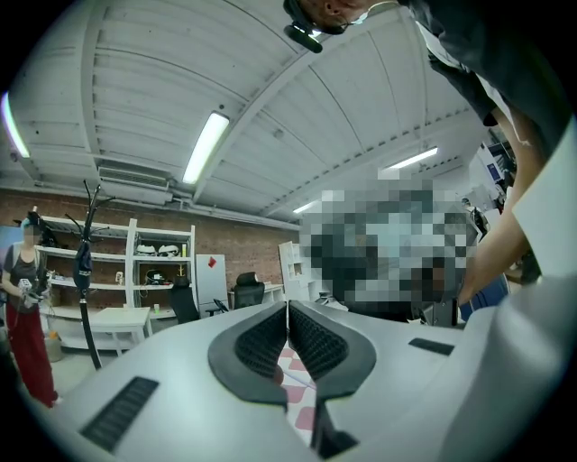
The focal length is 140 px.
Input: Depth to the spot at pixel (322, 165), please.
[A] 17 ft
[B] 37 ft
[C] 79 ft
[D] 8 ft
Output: D
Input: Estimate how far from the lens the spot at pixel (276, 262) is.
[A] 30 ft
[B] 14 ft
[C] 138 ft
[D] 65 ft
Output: B
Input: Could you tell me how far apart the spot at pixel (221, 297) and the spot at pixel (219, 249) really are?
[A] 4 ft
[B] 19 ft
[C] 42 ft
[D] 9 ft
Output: A
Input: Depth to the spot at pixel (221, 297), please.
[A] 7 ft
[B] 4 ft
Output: A
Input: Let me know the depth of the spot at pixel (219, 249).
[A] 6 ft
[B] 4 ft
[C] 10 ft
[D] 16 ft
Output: C
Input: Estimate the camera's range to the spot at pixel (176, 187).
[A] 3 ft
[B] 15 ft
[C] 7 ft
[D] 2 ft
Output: C
